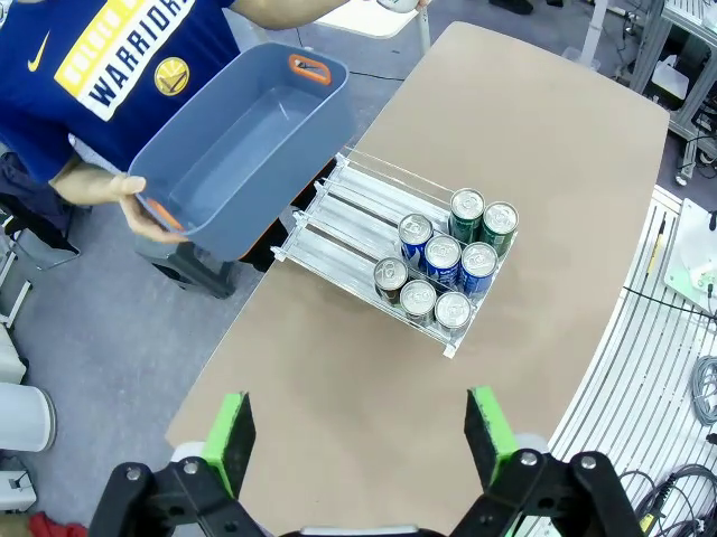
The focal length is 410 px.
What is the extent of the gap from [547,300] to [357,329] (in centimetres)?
33.5

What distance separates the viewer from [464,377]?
63.8 cm

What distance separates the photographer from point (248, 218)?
51.6 centimetres

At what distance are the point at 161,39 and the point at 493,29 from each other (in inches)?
85.90

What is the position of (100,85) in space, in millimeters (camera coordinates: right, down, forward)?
(-397, -285, 480)

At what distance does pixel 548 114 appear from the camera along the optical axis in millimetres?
751

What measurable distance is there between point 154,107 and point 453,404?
705 millimetres

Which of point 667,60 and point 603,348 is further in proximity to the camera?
point 667,60

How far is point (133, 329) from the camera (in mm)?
1795

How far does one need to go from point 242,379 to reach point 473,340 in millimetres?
421

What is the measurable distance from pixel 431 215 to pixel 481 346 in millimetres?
252

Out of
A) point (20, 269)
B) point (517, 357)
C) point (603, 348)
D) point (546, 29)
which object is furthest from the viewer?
point (20, 269)

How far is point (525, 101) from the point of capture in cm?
77.0

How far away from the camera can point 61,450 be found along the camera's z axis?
5.393 ft

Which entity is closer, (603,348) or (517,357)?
(517,357)

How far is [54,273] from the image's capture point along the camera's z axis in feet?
6.680

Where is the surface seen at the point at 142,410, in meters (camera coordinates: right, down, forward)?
(-1.032, 0.659, 1.650)

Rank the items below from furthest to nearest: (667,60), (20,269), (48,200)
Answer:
(20,269)
(48,200)
(667,60)

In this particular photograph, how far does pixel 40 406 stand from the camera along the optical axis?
1620 mm

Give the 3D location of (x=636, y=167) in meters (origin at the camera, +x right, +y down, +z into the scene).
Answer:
(0.574, -0.217, 0.679)

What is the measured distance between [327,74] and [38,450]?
7.923 ft

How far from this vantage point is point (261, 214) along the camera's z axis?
532 mm

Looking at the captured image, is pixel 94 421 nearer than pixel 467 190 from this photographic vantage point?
No
